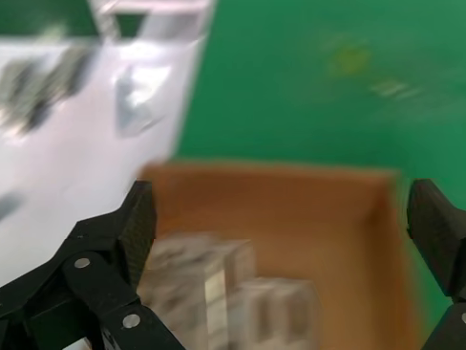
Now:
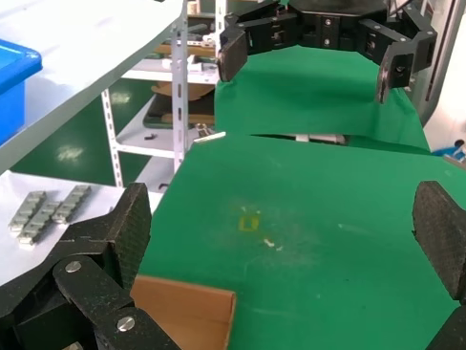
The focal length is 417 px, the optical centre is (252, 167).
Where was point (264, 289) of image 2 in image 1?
[403, 159]
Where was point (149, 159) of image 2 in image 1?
[147, 17]
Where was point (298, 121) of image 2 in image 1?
out of view
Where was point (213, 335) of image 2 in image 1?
[352, 242]
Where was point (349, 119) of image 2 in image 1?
out of view
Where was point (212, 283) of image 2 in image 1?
[322, 159]
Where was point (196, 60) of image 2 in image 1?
out of view
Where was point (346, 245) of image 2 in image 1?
out of view
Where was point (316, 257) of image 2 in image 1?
[465, 102]
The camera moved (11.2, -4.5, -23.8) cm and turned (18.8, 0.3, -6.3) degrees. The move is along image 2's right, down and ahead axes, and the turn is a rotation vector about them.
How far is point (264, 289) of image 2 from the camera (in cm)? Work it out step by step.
Match in image 1: (403, 159)
Lens distortion: small
Without the rotation = (403, 159) rotated by (-18.8, -0.3, 6.3) degrees = (401, 318)
Disparity in x = 401 - 264 = 137 px
Pixels from centre = 401 - 252 = 149 px
Depth = (focal length × move right - pixels from centre × move ahead) / disparity = (417 × 11.2 - 149 × (-23.8)) / 137 = (4670.4 - (-3546.2)) / 137 = 8216.6 / 137 = 60.0 cm
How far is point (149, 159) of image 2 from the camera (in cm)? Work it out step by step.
Match in image 1: (147, 17)
Lens distortion: small
Without the rotation = (147, 17) rotated by (-18.8, -0.3, 6.3) degrees = (160, 150)
Disparity in x = 160 - 149 = 11 px
Pixels from centre = 160 - 252 = -92 px
Depth = (focal length × move right - pixels from centre × move ahead) / disparity = (417 × 11.2 - (-92) × (-23.8)) / 11 = (4670.4 - 2189.6) / 11 = 2480.8 / 11 = 225.5 cm
